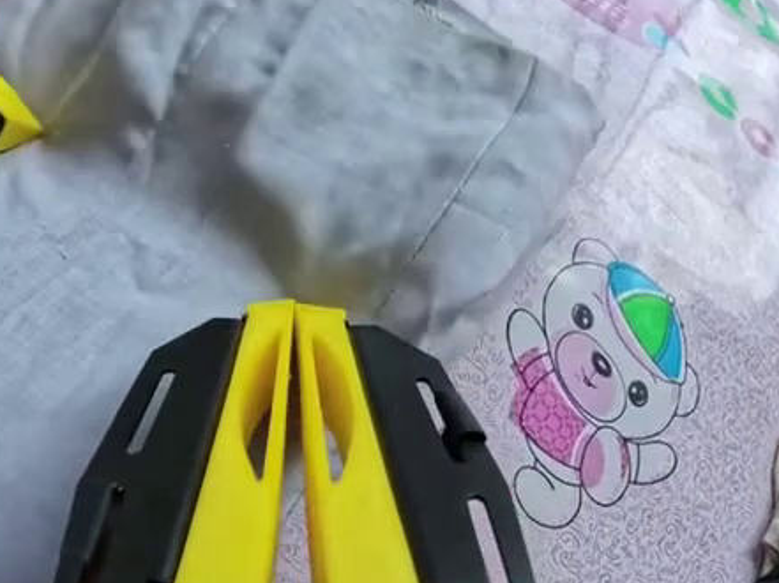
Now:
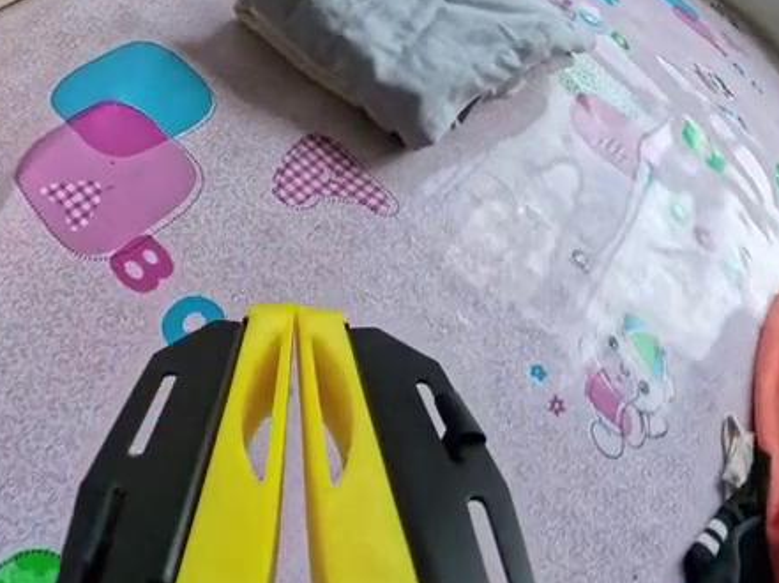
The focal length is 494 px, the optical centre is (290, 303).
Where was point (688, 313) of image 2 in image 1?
[731, 250]
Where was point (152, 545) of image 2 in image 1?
on the gripper
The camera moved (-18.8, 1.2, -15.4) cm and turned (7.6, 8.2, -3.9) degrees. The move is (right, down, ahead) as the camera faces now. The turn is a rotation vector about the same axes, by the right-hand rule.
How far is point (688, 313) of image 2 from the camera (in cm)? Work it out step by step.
Match in image 1: (731, 250)
Lens distortion: too large to triangulate
Depth by eye ≈ 45.4 cm
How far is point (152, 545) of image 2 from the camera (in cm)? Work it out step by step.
Match in image 1: it moves with the camera, so can't triangulate
Depth by eye ≈ 6.5 cm
